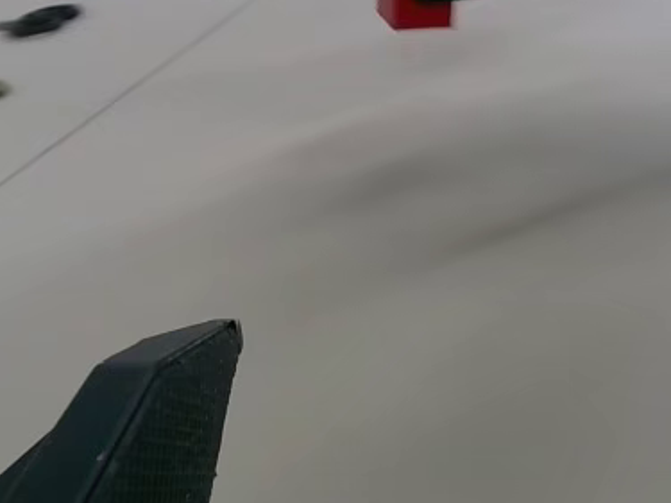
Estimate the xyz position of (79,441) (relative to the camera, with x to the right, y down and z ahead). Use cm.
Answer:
(-2.3, 1.8, 6.7)

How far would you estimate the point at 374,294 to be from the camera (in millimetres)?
282

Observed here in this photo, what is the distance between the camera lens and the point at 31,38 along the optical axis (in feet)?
2.347

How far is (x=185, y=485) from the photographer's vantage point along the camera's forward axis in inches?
3.14

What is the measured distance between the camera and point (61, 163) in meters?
0.453

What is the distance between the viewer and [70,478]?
0.208 ft

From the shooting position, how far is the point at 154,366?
79 mm

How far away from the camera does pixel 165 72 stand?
57.0 cm

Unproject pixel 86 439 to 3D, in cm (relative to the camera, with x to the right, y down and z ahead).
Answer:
(-2.3, 1.8, 6.7)

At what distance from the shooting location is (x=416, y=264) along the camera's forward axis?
0.294 m

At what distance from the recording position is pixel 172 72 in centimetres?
56.8

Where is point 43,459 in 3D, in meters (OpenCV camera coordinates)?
(-0.026, 0.019, 0.066)
